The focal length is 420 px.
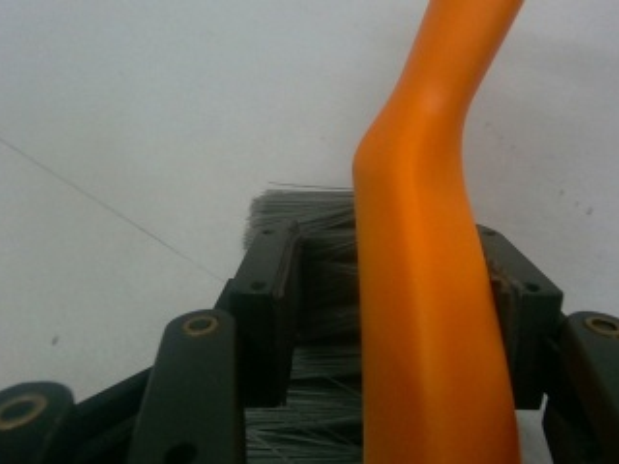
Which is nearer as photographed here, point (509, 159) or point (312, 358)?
point (312, 358)

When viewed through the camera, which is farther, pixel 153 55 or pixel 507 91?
pixel 153 55

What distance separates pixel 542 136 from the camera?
0.127 metres

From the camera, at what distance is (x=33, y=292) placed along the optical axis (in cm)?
16.1

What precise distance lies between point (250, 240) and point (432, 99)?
0.254 ft

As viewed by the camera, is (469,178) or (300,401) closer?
(300,401)

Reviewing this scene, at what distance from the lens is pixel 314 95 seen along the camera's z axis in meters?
0.159

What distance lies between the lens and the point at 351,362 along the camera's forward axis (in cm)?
10.1

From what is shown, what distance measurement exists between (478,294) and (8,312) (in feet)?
0.545

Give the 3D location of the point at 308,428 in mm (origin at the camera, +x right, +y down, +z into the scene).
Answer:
(0, 46, 97)

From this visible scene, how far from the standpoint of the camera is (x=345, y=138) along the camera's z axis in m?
0.148

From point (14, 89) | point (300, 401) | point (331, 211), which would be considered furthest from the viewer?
point (14, 89)

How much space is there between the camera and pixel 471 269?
7.4 centimetres

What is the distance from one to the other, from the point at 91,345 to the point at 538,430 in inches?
5.36

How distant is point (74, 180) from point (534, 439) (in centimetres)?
18.1

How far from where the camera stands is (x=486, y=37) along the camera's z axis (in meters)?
0.091

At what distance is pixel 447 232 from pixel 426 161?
0.016 metres

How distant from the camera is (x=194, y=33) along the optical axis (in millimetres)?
190

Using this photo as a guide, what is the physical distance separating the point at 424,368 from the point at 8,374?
0.495ft

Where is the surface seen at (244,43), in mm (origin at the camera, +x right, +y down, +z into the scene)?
(-27, -80, 180)

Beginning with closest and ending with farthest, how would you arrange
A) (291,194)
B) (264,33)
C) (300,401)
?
(300,401), (291,194), (264,33)

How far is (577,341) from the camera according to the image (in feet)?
0.200

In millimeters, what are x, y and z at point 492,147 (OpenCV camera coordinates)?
(58, -27, 130)
